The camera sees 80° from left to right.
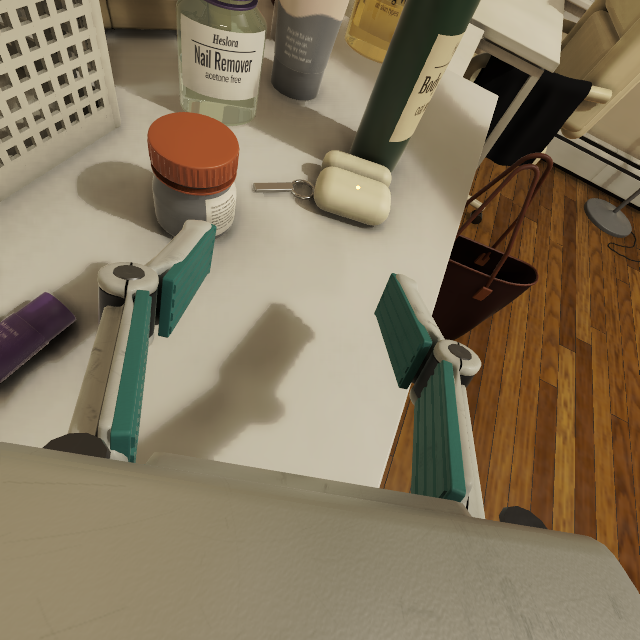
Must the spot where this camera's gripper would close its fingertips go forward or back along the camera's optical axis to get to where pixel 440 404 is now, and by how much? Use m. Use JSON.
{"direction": "back", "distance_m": 0.060}

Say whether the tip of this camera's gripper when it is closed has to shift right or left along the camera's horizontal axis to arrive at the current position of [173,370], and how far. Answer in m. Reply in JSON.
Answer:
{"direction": "left", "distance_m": 0.066}

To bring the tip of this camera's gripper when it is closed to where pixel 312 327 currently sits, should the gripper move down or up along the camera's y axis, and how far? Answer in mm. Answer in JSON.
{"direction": "down", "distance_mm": 20}

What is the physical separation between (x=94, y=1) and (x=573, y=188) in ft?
8.167

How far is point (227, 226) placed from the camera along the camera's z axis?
240 millimetres

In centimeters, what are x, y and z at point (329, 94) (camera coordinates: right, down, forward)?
(0.9, -22.1, 37.2)

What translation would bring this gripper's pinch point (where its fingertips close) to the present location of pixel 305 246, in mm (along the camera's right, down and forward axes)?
(-1, -35, 90)

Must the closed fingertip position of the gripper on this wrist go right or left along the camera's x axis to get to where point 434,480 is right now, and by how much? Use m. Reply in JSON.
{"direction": "right", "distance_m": 0.037}

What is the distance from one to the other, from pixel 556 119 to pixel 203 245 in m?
1.254

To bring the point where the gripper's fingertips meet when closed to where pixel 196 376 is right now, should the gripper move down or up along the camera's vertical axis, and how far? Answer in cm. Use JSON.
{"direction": "down", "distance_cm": 4.4}

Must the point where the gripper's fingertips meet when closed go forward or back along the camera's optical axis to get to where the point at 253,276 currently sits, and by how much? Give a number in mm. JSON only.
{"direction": "forward", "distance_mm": 65}

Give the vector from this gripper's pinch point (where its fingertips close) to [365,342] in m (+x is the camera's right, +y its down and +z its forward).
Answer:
(0.037, 0.029, 0.062)

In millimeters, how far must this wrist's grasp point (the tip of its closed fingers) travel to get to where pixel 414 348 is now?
59

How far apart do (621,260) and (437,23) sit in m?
2.154

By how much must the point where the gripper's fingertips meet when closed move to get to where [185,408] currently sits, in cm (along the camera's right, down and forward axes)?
(-5.7, 5.8, 1.4)

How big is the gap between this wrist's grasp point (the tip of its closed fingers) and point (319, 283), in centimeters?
7.7

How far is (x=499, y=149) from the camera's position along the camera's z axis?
45.27 inches

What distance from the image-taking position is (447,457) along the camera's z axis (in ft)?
0.305

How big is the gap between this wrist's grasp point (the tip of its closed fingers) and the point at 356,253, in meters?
0.110

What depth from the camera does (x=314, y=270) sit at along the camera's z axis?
0.828 feet
